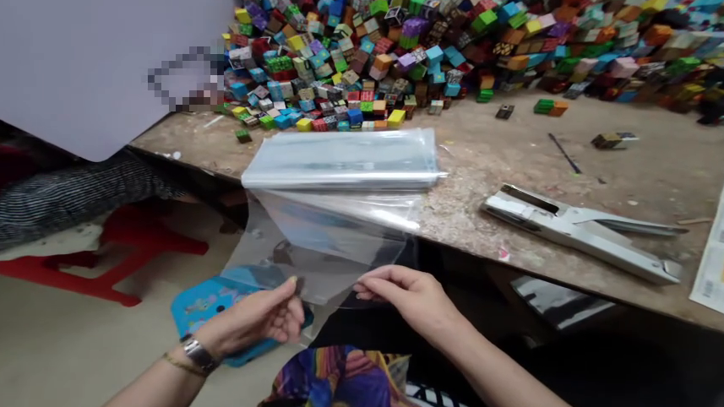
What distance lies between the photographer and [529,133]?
437 millimetres

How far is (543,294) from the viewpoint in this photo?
803 millimetres

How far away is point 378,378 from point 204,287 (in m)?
0.70

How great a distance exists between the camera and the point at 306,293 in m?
0.34

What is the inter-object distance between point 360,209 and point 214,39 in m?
0.71

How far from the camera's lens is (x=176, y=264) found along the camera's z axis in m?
1.10

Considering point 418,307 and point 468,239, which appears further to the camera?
point 468,239

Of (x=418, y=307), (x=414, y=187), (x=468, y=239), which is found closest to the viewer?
(x=418, y=307)

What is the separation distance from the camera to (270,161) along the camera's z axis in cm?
38.8

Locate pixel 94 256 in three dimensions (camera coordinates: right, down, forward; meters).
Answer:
(-1.257, 0.330, 1.191)

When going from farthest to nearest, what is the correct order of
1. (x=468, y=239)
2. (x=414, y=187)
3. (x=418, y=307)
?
(x=414, y=187) > (x=468, y=239) > (x=418, y=307)

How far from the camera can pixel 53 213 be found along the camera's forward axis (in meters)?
0.59

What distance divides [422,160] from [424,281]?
0.21 m

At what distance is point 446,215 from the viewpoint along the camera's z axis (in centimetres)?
34.0

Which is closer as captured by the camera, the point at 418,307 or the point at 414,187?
the point at 418,307

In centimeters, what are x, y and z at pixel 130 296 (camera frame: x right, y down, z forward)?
(-91.0, 48.4, 100.7)

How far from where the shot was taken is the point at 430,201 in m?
0.35

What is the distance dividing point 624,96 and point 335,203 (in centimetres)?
54.1

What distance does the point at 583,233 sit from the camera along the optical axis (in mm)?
290

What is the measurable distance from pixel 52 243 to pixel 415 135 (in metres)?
0.98

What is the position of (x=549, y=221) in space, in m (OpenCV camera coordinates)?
(0.202, 0.026, 0.299)

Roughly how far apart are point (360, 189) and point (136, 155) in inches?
24.74
